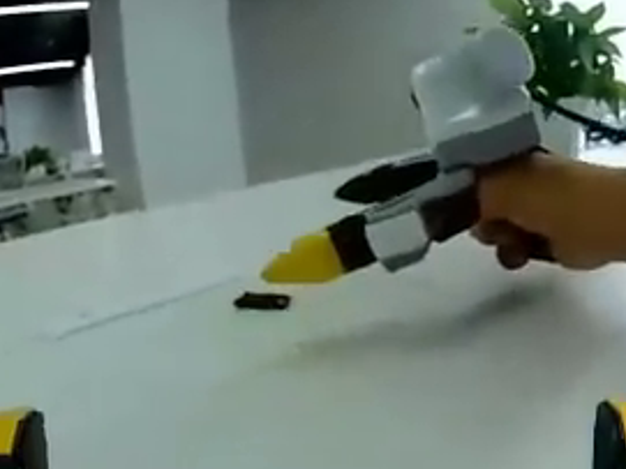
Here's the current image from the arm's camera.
Estimate depth: the spot at pixel column 181, row 398.
[A] 156 millimeters [B] 98 millimeters [C] 62 millimeters [D] 249 millimeters
Answer: D
I want to know how far the spot at pixel column 195, row 391 is from the spot at pixel column 95, row 433.
[A] 90 millimeters [B] 61 millimeters [C] 197 millimeters [D] 133 millimeters
Answer: B
Give the depth of the spot at pixel column 500, row 356 relative to the camera.
[A] 247 millimeters [B] 162 millimeters [C] 106 millimeters [D] 378 millimeters
Answer: A
What's the camera depth reading for the spot at pixel column 95, row 433?
[A] 314 millimeters [B] 216 millimeters [C] 149 millimeters [D] 103 millimeters
Answer: B
Taking depth into account, what's the distance between the spot at pixel column 500, row 356 and the spot at pixel column 54, row 114?
[A] 5539 millimeters [B] 2874 millimeters [C] 20581 millimeters [D] 10677 millimeters
Answer: A
Is the spot at pixel column 319, row 236 nearer to the camera than the spot at pixel column 54, row 114, or the other way round?
[A] the spot at pixel column 54, row 114 [B] the spot at pixel column 319, row 236
Answer: B
please estimate depth for the spot at pixel column 195, row 391
[A] 151 millimeters [B] 434 millimeters [C] 256 millimeters [D] 736 millimeters
Answer: C
